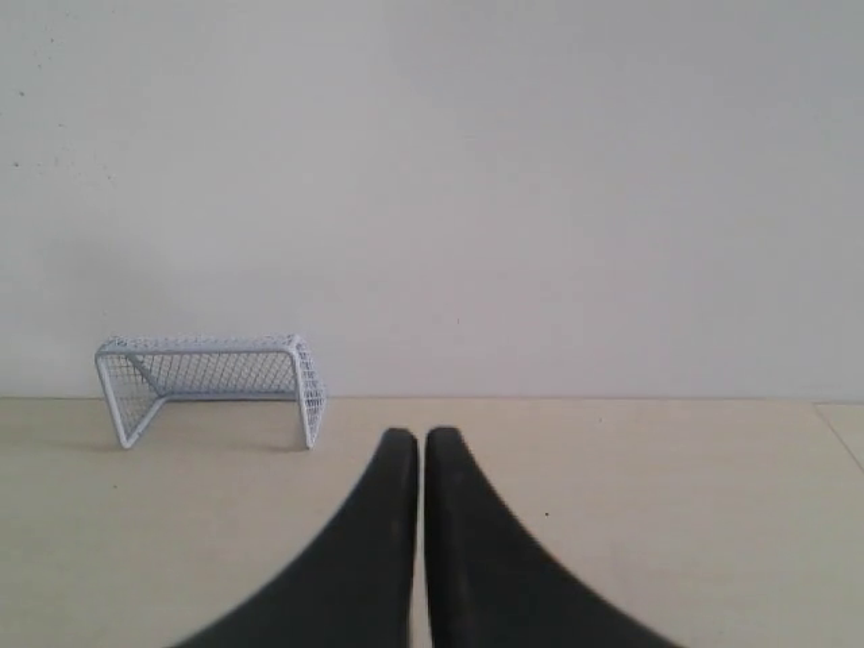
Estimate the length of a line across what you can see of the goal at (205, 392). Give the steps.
True size ≈ 21.8 cm
Edges: (103, 392), (324, 392)
Size in the image = 324 - 103 = 221 px
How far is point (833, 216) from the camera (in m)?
0.61
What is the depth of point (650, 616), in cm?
50.0
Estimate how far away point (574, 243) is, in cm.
64.2
